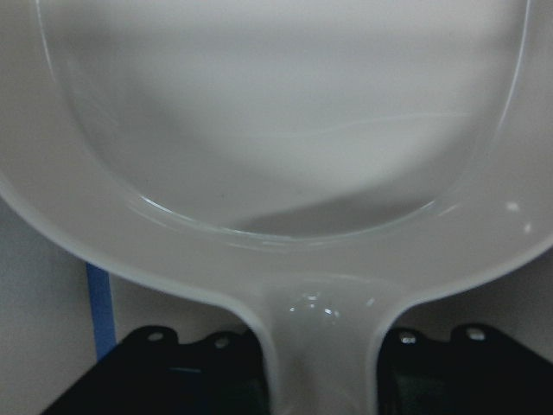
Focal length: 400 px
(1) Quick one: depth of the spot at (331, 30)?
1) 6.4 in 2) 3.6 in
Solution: 1
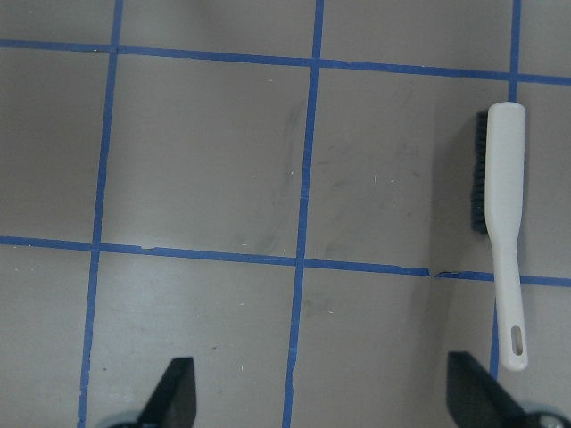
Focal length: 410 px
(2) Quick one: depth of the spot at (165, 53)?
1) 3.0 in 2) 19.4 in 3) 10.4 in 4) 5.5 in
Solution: 2
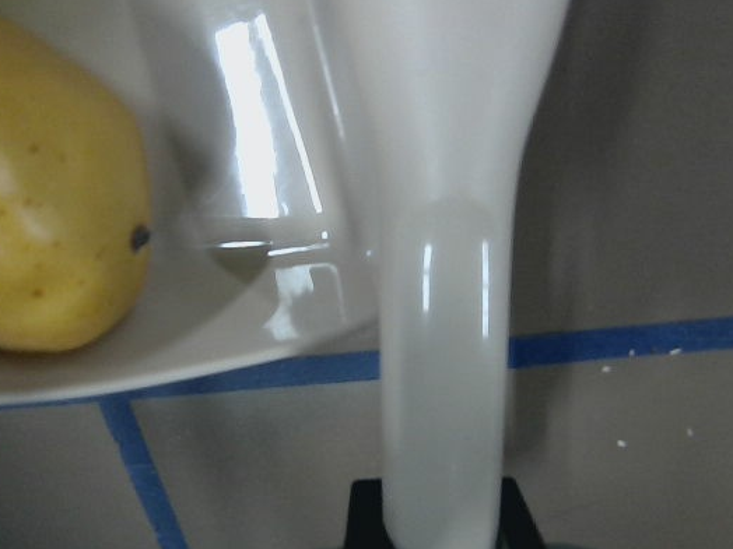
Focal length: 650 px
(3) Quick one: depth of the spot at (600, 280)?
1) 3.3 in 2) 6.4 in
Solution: 2
